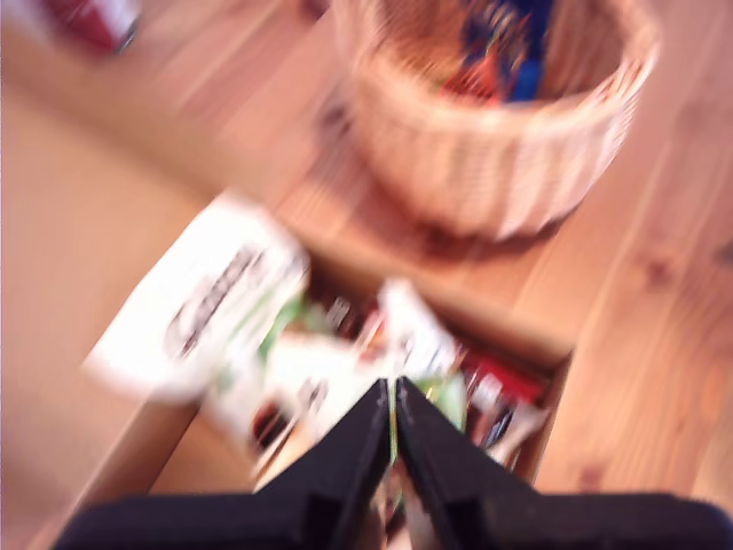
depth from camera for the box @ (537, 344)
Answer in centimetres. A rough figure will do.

approximately 30 cm

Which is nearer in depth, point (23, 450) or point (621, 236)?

point (23, 450)

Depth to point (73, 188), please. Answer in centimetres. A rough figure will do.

approximately 30 cm

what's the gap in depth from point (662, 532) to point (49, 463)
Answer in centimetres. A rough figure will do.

approximately 21 cm

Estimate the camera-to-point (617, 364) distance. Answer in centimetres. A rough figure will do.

approximately 34 cm

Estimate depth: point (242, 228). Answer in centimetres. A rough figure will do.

approximately 31 cm

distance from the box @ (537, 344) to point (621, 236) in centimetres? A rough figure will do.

approximately 14 cm

